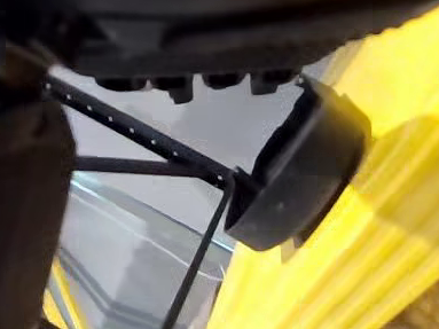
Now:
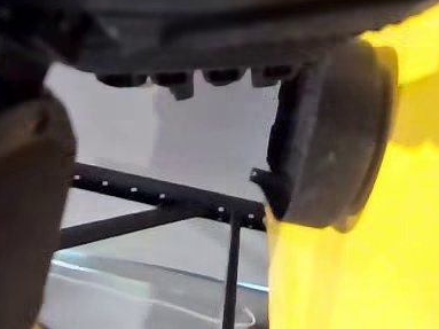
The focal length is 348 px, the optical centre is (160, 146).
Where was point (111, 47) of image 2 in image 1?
on the gripper
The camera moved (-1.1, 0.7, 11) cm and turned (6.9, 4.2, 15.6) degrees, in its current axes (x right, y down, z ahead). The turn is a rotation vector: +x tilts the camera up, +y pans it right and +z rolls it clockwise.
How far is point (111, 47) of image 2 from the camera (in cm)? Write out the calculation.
Same point in image 1: it moves with the camera, so can't triangulate
Depth ≈ 6.2 cm
